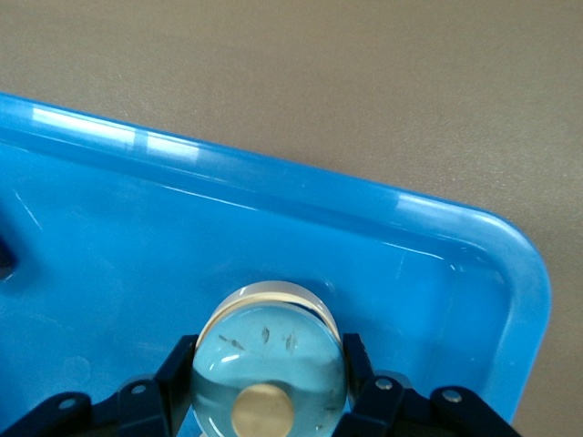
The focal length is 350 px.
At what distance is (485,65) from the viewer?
0.488ft

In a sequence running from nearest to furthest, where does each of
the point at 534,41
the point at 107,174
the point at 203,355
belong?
the point at 203,355 → the point at 534,41 → the point at 107,174

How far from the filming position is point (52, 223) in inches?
6.96

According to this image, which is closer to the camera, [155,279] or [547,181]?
[547,181]

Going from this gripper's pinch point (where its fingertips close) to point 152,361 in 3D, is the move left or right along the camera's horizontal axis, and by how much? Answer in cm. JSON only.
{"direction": "left", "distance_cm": 6.1}

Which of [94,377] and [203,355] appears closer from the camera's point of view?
[203,355]

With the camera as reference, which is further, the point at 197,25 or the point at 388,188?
the point at 197,25

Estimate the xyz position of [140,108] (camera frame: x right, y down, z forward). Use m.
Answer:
(-0.073, -0.053, 0.168)

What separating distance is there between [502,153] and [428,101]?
0.128 feet

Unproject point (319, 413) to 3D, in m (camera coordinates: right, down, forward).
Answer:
(0.009, 0.068, 0.122)

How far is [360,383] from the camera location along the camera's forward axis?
0.118 meters

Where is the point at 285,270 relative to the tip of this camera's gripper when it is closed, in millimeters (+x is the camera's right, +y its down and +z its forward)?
(7, -36, 2)

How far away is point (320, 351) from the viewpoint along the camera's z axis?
125 millimetres

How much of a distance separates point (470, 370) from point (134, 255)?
159 mm

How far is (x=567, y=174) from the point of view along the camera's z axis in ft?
0.491

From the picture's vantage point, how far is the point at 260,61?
15.9 cm

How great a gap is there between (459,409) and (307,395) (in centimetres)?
4.9

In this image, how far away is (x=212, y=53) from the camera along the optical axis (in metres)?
0.161

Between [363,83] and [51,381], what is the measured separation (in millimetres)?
221

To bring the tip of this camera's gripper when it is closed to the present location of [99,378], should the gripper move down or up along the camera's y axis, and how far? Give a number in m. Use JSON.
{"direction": "down", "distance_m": 0.024}

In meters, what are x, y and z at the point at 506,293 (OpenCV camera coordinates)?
(0.079, 0.027, 0.130)

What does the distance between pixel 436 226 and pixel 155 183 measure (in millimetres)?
126

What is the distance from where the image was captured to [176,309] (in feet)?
0.572

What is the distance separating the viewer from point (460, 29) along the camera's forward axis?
148 mm

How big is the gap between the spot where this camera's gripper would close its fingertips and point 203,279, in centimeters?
4.5

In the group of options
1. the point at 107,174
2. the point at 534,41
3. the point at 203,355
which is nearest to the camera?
the point at 203,355

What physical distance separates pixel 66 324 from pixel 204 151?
12.7cm
